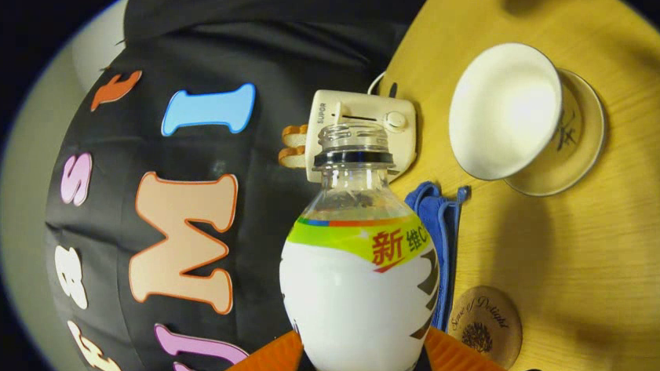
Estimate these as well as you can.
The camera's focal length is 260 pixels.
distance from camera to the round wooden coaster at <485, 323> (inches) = 6
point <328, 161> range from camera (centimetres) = 10
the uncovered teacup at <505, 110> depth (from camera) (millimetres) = 144
